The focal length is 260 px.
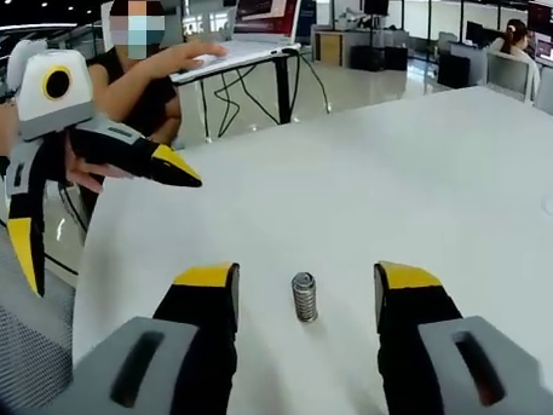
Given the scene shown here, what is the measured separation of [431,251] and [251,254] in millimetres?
195

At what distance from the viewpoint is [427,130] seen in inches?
19.60

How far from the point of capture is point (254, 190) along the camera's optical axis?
1.193ft

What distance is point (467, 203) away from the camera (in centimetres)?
28.9

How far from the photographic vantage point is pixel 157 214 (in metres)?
0.331

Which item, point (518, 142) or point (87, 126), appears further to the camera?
point (518, 142)

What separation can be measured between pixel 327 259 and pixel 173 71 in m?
0.443

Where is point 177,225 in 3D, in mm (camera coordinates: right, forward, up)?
(-127, 312, -26)

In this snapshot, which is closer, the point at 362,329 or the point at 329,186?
the point at 362,329

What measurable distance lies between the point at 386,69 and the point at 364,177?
471.3 cm

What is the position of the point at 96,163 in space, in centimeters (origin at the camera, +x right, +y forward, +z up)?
(-16.7, 19.2, 3.2)

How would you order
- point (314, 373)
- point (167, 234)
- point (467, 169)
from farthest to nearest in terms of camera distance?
point (467, 169) > point (167, 234) > point (314, 373)

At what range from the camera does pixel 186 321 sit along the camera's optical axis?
0.076m

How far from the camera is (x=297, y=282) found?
0.554ft

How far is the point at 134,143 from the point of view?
18.7 centimetres

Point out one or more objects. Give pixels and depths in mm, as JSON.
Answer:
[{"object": "spring", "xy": [305, 297], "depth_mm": 172}]

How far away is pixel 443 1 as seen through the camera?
307.5cm

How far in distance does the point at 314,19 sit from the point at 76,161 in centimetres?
579.9
